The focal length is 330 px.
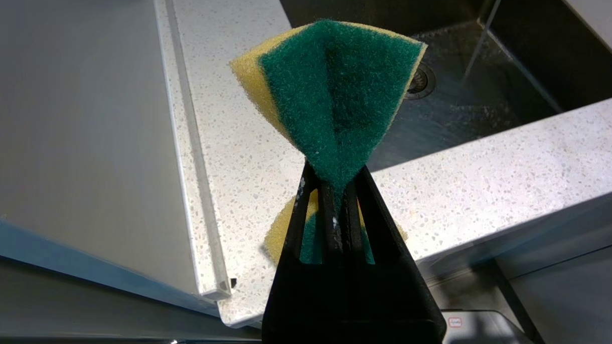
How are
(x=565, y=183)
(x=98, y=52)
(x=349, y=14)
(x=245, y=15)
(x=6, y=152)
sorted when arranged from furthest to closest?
(x=349, y=14) > (x=245, y=15) > (x=565, y=183) > (x=98, y=52) > (x=6, y=152)

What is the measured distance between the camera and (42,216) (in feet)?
0.38

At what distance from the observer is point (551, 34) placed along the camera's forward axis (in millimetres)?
556

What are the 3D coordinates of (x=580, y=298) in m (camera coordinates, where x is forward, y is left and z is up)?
(0.720, -0.610, -0.281)

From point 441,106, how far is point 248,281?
55.4cm

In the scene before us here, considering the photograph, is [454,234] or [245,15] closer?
[454,234]

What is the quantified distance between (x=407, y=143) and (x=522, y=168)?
294mm

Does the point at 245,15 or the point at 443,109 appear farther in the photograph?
the point at 443,109

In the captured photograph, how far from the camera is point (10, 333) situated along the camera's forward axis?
142mm

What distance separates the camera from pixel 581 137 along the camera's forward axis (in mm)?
364

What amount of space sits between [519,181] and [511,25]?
53.0 cm

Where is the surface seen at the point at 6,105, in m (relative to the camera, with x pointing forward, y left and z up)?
(0.119, 0.109, 0.024)

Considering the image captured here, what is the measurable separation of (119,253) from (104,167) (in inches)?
1.85

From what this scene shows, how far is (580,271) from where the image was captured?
2.316ft

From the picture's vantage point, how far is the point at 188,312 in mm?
276

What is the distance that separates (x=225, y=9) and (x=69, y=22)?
0.34m

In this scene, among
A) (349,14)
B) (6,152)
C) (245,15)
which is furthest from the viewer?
(349,14)

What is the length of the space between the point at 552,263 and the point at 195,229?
33.92 inches

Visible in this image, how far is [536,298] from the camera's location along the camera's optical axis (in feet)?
2.77

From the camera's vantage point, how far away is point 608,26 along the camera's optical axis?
1.475 feet

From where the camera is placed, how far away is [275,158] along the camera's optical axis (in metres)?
0.37

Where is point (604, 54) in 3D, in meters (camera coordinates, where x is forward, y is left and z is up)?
(0.444, -0.404, 0.159)
